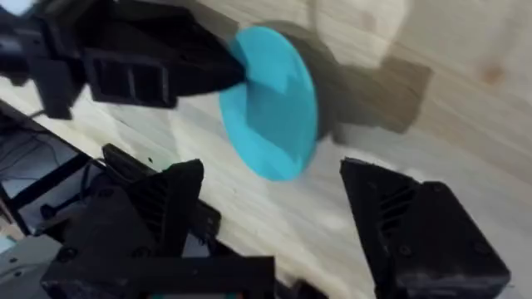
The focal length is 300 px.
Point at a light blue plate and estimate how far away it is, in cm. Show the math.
Pixel: (268, 105)
Edge pixels: (269, 29), (269, 178)
Apparent span = 178 - 29 = 149 px
True span ~ 11.4 cm
Distance from the camera = focal length * true span / apparent span = 300 * 11.4 / 149 = 23.0 cm
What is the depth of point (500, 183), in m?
0.21
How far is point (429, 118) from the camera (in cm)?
20.4
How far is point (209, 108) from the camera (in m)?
0.30
